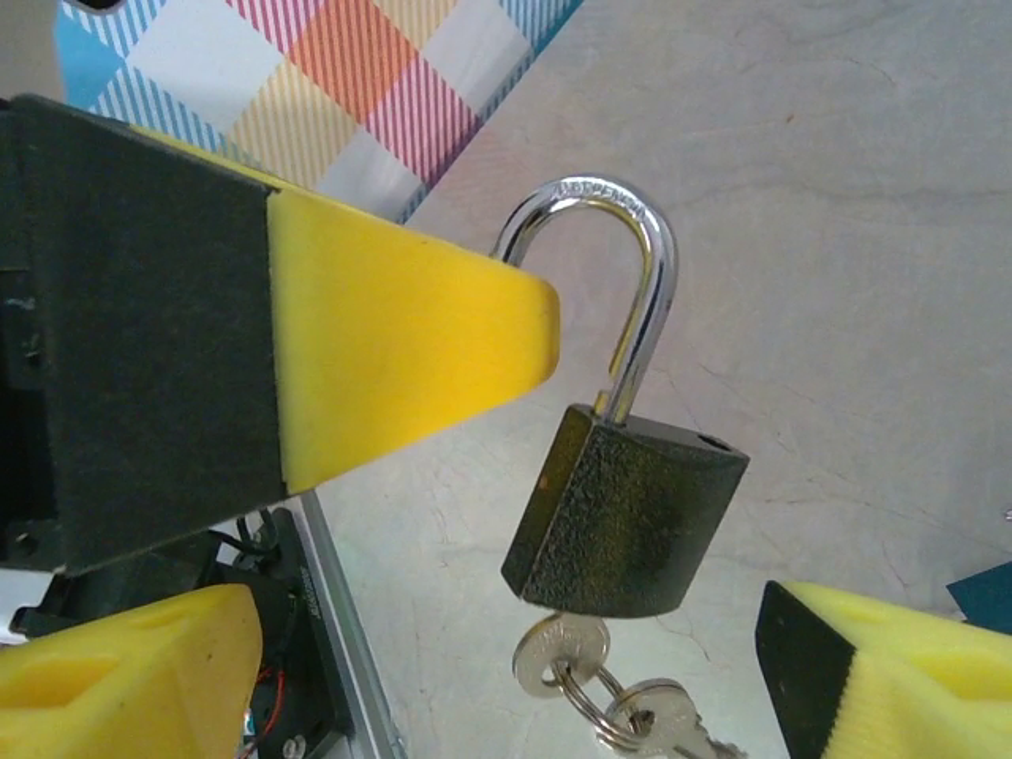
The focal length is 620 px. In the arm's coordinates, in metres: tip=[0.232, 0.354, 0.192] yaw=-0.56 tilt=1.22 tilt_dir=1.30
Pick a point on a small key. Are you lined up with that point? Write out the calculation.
Small key: pixel (571, 639)
Where the gripper would land if lowered vertically: (550, 632)
Offset right in the image ≈ 0.003 m
Offset up in the image ≈ -0.001 m
Image right, in the arm's axes = (cos(yaw), sin(yaw)) = (cos(-0.56), sin(-0.56)) = (0.847, -0.531)
Image up, in the arm's axes = (-sin(yaw), cos(yaw)) = (0.531, 0.847)
Move = offset right · image right + offset up · image up = 0.003 · (0.847, -0.531) + (-0.001) · (0.531, 0.847) = (0.002, -0.002) m
New position = tip + move = (0.232, 0.354) + (0.002, -0.002) = (0.234, 0.352) m
Length of the move = √(0.002² + (-0.002)²) = 0.003 m
Lined up (within 0.02 m)? 0.003 < 0.02, so yes
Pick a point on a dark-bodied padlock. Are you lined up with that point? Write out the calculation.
Dark-bodied padlock: pixel (634, 490)
Where the gripper would land if lowered vertically: (550, 632)
Offset right in the image ≈ 0.024 m
Offset up in the image ≈ 0.013 m
Image right, in the arm's axes = (cos(yaw), sin(yaw)) = (cos(-0.56), sin(-0.56)) = (0.847, -0.531)
Image up, in the arm's axes = (-sin(yaw), cos(yaw)) = (0.531, 0.847)
Move = offset right · image right + offset up · image up = 0.024 · (0.847, -0.531) + 0.013 · (0.531, 0.847) = (0.027, -0.002) m
New position = tip + move = (0.232, 0.354) + (0.027, -0.002) = (0.259, 0.352) m
Length of the move = √(0.027² + (-0.002)²) = 0.027 m
Lined up (within 0.02 m)? 0.027 ≥ 0.02, so no
